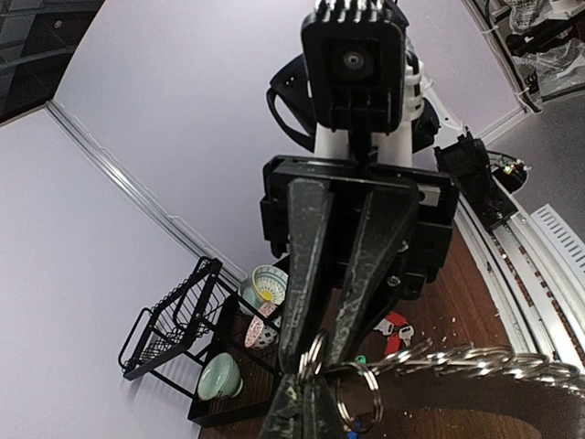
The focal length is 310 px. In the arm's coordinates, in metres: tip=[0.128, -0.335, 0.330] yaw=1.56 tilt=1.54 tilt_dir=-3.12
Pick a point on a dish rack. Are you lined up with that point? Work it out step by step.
Dish rack: at (202, 306)
Going straight down, the gripper lands at: (304, 385)
Gap right in the picture ≈ -0.278 m
Gap up in the picture ≈ 0.293 m
Picture right, in the arm's axes = (cos(yaw), sin(yaw)) = (cos(1.56), sin(1.56)) = (0.011, 1.000)
Picture up, in the arm's axes = (-sin(yaw), cos(yaw)) = (-1.000, 0.011)
Move = gap right * picture right + gap up * picture up = -0.278 * (0.011, 1.000) + 0.293 * (-1.000, 0.011) = (-0.296, -0.275) m
New position = tip + move = (0.128, -0.335) + (-0.296, -0.275) = (-0.168, -0.610) m
Length of the move = sqrt((-0.296)^2 + (-0.275)^2) = 0.404 m
Lined up (within 0.02 m)? 0.404 >= 0.02, so no
